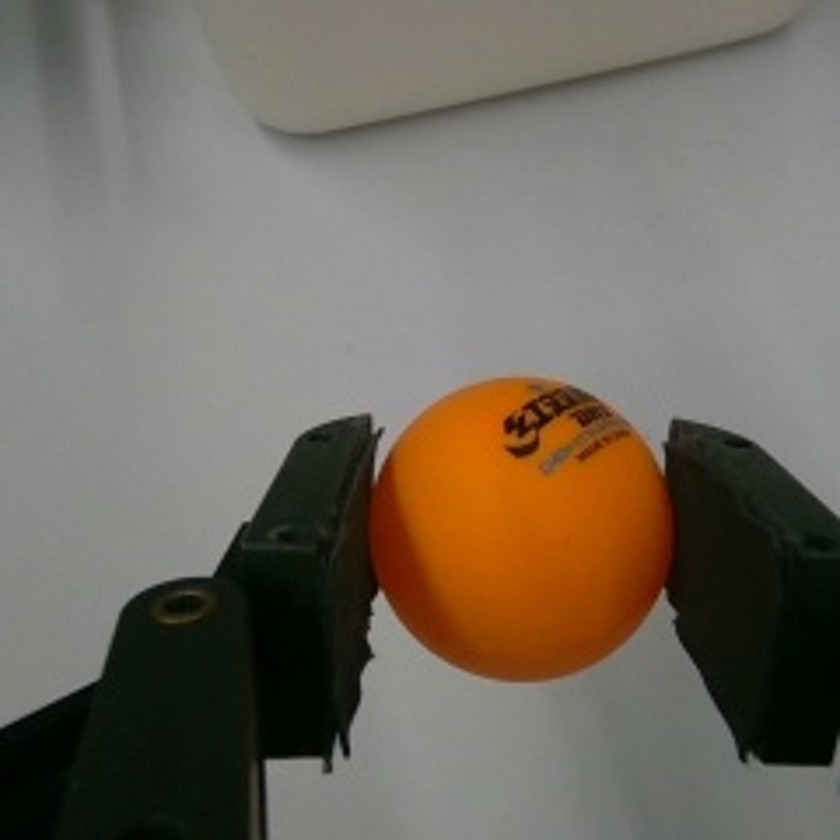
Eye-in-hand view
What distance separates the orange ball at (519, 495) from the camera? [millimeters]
It's roughly 74 mm from the lens.
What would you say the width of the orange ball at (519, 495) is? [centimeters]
3.2 cm
